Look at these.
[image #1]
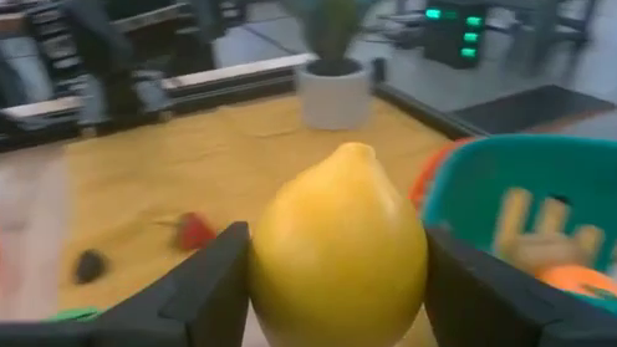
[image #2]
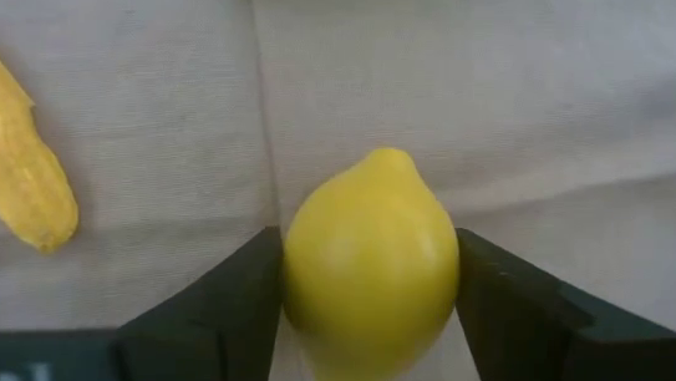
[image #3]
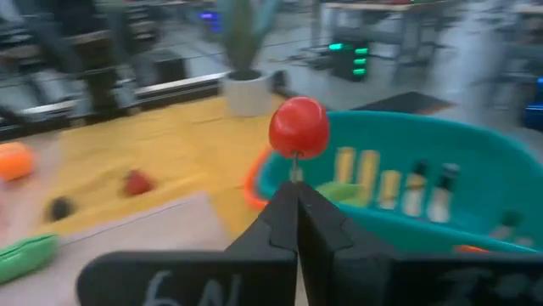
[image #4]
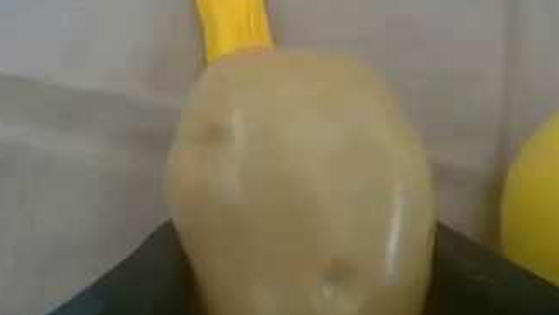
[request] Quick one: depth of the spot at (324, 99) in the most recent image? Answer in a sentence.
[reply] The estimated depth of the spot at (324, 99) in the most recent image from the camera is 8.9 cm.
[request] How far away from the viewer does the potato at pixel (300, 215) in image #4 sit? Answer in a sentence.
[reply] The picture puts the potato at pixel (300, 215) in image #4 at a depth of 8.2 cm.
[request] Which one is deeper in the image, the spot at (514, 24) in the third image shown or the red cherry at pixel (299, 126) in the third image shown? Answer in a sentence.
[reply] Seen from the camera, of the red cherry at pixel (299, 126) in the third image shown and the spot at (514, 24) in the third image shown the further one is the spot at (514, 24) in the third image shown.
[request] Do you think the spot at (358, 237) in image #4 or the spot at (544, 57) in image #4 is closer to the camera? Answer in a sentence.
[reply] The nearer to the camera, of the spot at (358, 237) in image #4 and the spot at (544, 57) in image #4, is the spot at (358, 237) in image #4.
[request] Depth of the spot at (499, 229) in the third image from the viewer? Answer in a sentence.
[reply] The spot at (499, 229) in the third image has a depth from the camera of 24.4 cm.
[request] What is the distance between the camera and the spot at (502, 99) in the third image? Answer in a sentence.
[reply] The spot at (502, 99) in the third image lies at roughly 270.0 cm from the camera.
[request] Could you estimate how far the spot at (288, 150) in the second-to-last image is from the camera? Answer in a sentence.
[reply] Judging by eye, the spot at (288, 150) in the second-to-last image is 11.2 cm from the camera.
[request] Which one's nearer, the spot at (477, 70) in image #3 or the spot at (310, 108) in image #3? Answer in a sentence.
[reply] Of the spot at (477, 70) in image #3 and the spot at (310, 108) in image #3, the one in front from the camera's view is the spot at (310, 108) in image #3.
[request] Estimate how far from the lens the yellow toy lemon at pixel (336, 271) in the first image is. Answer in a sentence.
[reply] From the lens, the yellow toy lemon at pixel (336, 271) in the first image is about 8.4 cm away.
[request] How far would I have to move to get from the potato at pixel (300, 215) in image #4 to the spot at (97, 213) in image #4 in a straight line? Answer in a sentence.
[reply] Measured in 3D, the distance from the potato at pixel (300, 215) in image #4 to the spot at (97, 213) in image #4 is 5.8 cm.
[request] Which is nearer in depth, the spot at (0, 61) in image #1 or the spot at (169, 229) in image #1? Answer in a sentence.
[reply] In the depth comparison of the spot at (0, 61) in image #1 and the spot at (169, 229) in image #1, the closer one is the spot at (169, 229) in image #1.
